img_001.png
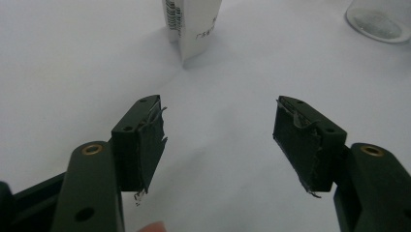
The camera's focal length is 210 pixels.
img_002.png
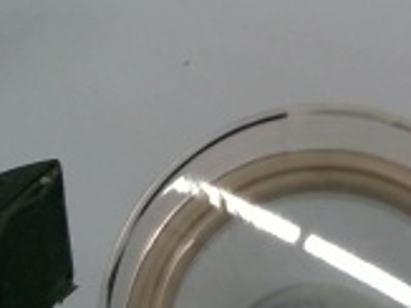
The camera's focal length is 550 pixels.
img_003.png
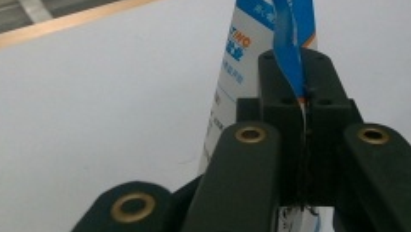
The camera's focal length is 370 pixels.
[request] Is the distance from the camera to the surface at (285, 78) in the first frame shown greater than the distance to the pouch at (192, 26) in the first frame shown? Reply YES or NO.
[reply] YES
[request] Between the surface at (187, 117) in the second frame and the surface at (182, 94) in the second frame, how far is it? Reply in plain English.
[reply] Around 13 mm, point to point.
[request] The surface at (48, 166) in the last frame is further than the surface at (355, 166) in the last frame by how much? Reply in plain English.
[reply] by 190 mm
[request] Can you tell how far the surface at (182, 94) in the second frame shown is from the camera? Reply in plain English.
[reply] It's 254 mm away.
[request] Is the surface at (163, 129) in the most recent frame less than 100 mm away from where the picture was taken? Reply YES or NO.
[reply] NO
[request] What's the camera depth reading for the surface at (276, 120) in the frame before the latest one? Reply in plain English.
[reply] The surface at (276, 120) in the frame before the latest one sits about 238 mm away.
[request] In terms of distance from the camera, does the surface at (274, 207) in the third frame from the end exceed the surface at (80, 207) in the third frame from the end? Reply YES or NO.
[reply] YES
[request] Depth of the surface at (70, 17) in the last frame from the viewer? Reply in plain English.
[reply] Close to 406 mm.
